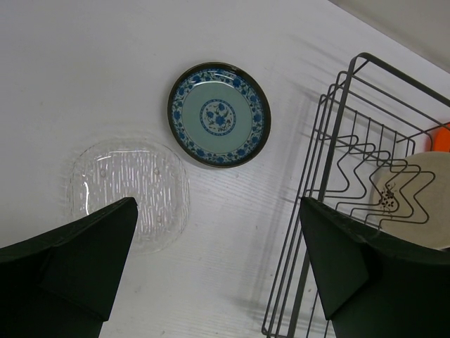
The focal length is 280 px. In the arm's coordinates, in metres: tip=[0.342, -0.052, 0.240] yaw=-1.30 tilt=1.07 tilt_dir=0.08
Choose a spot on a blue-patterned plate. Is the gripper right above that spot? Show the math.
Blue-patterned plate: pixel (218, 107)
Going straight down, the gripper lands at: (167, 210)
Gap right in the image ≈ 0.067 m
Gap up in the image ≈ 0.145 m
Image right, in the arm's axes = (cos(yaw), sin(yaw)) = (cos(-1.30), sin(-1.30)) = (0.267, -0.964)
Image up, in the arm's axes = (-sin(yaw), cos(yaw)) = (0.964, 0.267)
Move = gap right * image right + gap up * image up = 0.067 * (0.267, -0.964) + 0.145 * (0.964, 0.267) = (0.158, -0.026) m
Goal = tip + move = (0.342, -0.052) + (0.158, -0.026) = (0.500, -0.078) m
Distance to move = sqrt(0.158^2 + (-0.026)^2) = 0.160 m
Lined up (within 0.02 m)? 0.160 >= 0.02, so no
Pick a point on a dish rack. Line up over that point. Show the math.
Dish rack: pixel (373, 122)
Going straight down, the gripper lands at: (167, 210)
Gap right in the image ≈ 0.356 m
Gap up in the image ≈ 0.153 m
Image right, in the arm's axes = (cos(yaw), sin(yaw)) = (cos(-1.30), sin(-1.30)) = (0.267, -0.964)
Image up, in the arm's axes = (-sin(yaw), cos(yaw)) = (0.964, 0.267)
Move = gap right * image right + gap up * image up = 0.356 * (0.267, -0.964) + 0.153 * (0.964, 0.267) = (0.243, -0.302) m
Goal = tip + move = (0.342, -0.052) + (0.243, -0.302) = (0.585, -0.354) m
Distance to move = sqrt(0.243^2 + (-0.302)^2) = 0.388 m
Already lined up (within 0.02 m)? 0.388 >= 0.02, so no
